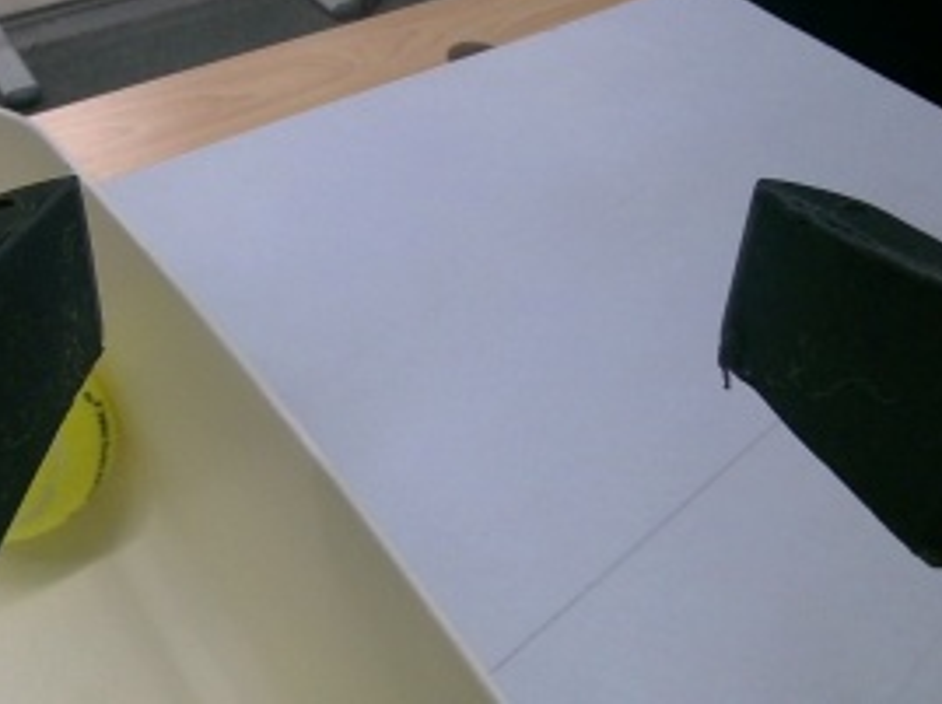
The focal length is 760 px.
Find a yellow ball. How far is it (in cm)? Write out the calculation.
Position in the image: (68, 471)
Opposite edges: (36, 537), (108, 401)
Apparent size = √((108 − 36)² + (537 − 401)²) = 154 px
Actual size ≈ 5.2 cm
Depth = focal length × actual size / apparent size = 760 × 5.2 / 154 = 25.7 cm
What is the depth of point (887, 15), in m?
1.091
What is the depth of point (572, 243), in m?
0.411
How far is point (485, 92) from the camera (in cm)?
49.8
